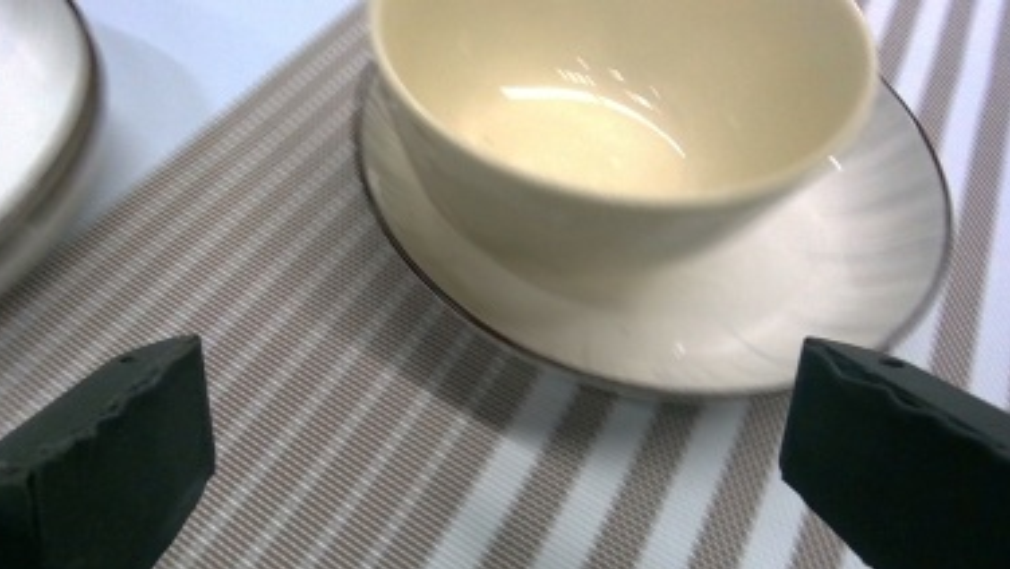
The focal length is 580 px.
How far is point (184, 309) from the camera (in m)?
0.179
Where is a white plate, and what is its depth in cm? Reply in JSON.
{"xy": [828, 275], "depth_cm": 18.1}
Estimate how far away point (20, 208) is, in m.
0.148
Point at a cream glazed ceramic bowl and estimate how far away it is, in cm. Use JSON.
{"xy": [611, 122], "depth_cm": 20.4}
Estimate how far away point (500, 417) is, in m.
0.166
